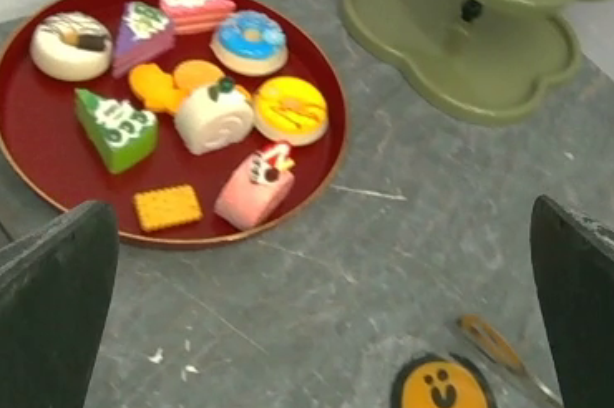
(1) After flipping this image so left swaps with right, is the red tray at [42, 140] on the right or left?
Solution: right
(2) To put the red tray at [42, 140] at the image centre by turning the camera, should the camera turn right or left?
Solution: left
